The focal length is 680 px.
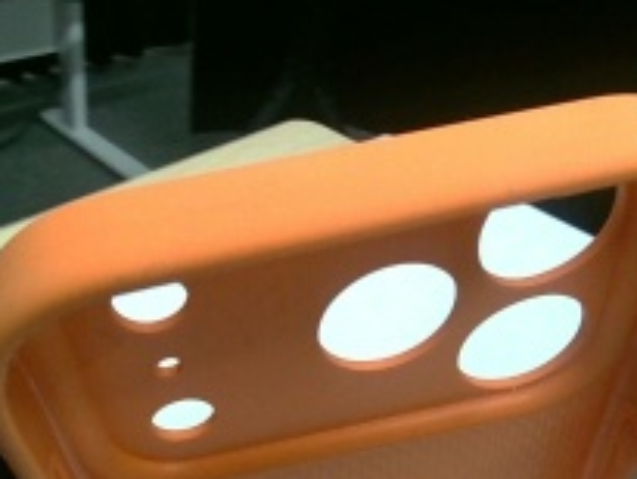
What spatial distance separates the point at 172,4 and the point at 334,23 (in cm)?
106.9

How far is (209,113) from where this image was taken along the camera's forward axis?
5.587 feet

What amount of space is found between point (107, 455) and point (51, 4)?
73.41 inches

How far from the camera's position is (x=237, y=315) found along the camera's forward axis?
0.069m

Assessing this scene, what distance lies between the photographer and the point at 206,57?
5.319ft

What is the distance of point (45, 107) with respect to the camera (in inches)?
78.88

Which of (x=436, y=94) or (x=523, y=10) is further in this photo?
(x=436, y=94)

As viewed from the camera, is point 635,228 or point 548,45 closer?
point 635,228

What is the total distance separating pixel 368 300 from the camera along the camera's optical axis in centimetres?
43.4

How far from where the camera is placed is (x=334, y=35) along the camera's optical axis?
162.1cm

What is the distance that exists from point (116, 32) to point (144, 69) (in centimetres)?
15.4

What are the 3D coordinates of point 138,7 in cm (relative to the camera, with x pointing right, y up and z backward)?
(-62.7, 80.2, -234.2)

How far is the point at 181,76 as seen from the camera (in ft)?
7.714

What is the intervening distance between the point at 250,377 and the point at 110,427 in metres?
0.017

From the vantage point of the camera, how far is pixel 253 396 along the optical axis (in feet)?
0.247

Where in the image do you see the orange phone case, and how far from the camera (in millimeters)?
[383, 402], 80 millimeters

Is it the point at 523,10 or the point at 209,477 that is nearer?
the point at 209,477

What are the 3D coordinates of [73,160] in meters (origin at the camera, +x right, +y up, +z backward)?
(-0.658, 0.211, -1.790)
